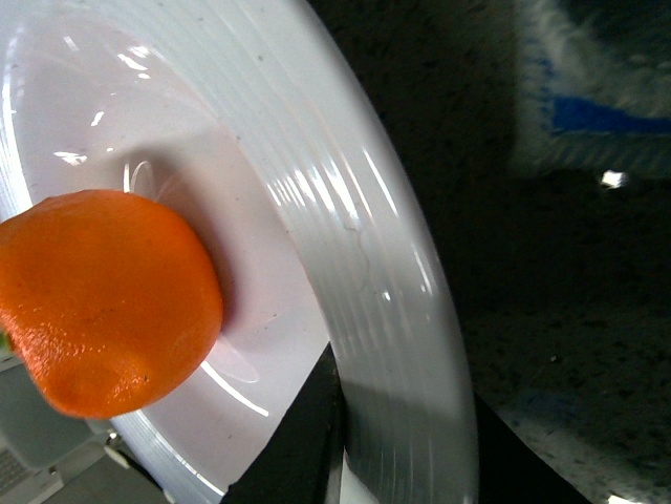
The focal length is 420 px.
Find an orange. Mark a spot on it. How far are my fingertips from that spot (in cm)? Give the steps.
Where the fingertips would meet: at (368, 351), depth ~ 10.0 cm
Orange: at (106, 299), depth ~ 11.2 cm
Forward = object depth - fingertip depth = 11.2 - 10.0 = 1.2 cm
Right of the fingertips ~ -7.0 cm
Down from the fingertips ~ -1.1 cm
Distance = sqrt(forward**2 + right**2 + down**2) = sqrt(1.2**2 + (-7.0)**2 + (-1.1)**2) = 7.2 cm
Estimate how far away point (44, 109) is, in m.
0.145
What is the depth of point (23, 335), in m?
0.108
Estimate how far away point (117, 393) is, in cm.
11.5
